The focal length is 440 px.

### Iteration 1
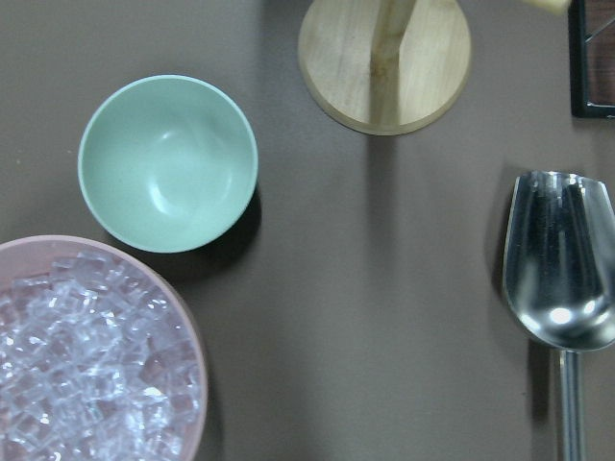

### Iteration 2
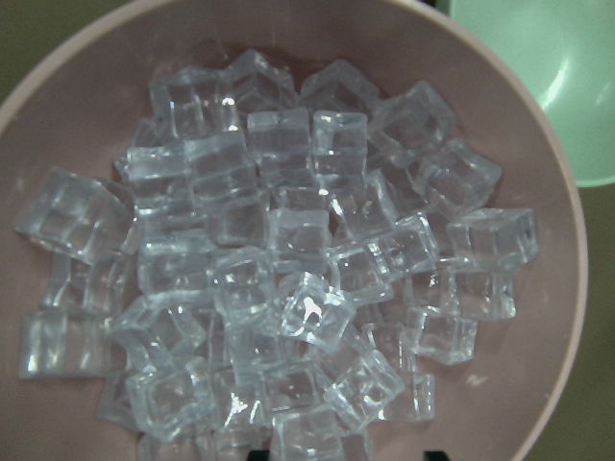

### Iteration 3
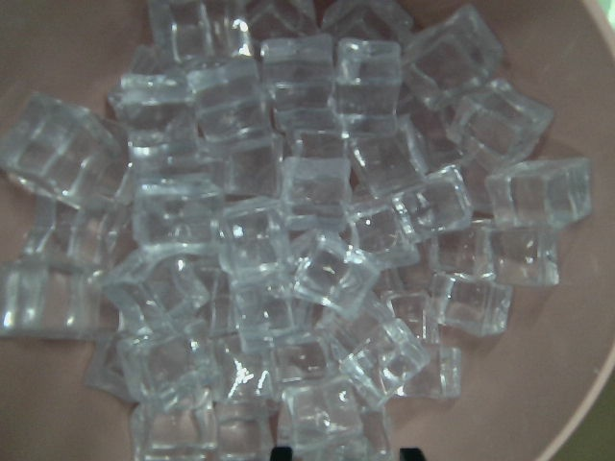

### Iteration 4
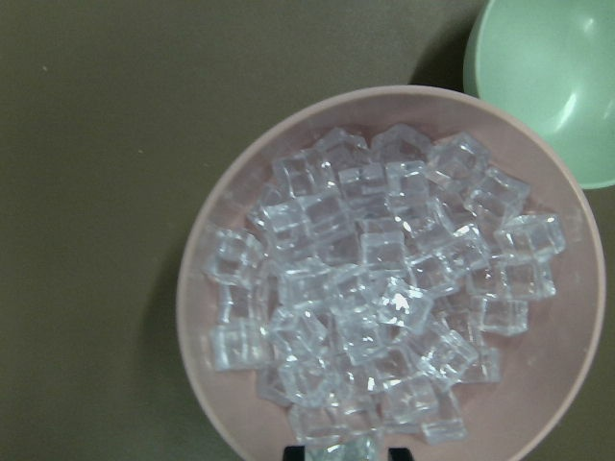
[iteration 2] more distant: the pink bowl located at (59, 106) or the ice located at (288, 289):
the ice
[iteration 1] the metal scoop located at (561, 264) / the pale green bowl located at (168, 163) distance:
33 cm
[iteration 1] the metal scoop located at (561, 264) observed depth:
35 cm
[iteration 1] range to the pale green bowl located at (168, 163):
38 cm
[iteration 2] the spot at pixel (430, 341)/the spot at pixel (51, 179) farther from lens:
the spot at pixel (430, 341)
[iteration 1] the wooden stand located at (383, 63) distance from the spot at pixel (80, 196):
29 cm
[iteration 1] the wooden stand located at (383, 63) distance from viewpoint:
38 cm
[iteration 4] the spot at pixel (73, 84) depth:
26 cm
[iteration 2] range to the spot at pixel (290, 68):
17 cm
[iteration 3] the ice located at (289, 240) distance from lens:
15 cm
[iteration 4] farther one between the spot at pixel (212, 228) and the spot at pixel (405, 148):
the spot at pixel (405, 148)
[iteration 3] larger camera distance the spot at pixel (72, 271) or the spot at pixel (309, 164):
the spot at pixel (309, 164)
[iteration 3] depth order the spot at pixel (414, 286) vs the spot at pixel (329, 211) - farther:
the spot at pixel (414, 286)
